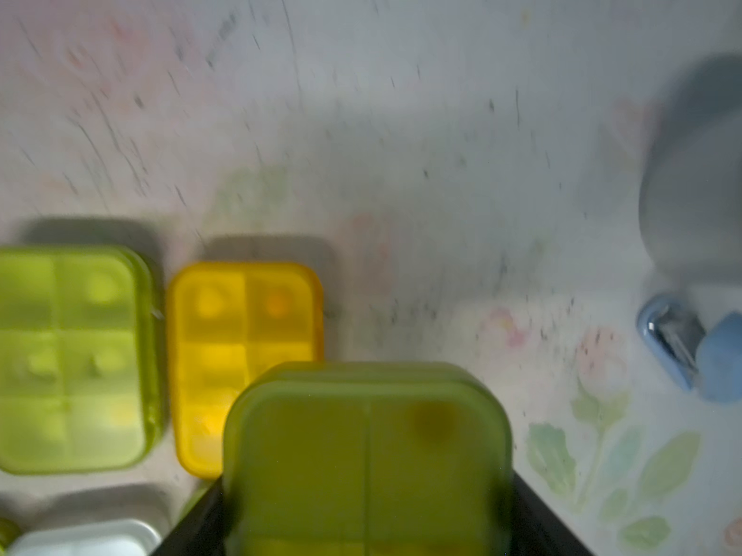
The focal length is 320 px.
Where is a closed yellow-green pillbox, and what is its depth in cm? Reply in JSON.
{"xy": [366, 458], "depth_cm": 7.1}
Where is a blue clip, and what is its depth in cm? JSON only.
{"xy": [706, 355], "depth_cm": 16.9}
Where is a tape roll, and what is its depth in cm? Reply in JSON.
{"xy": [726, 196], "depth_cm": 17.0}
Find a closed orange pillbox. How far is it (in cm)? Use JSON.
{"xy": [213, 355], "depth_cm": 14.9}
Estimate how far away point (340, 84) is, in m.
0.168
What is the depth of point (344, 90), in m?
0.168
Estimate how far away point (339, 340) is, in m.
0.179
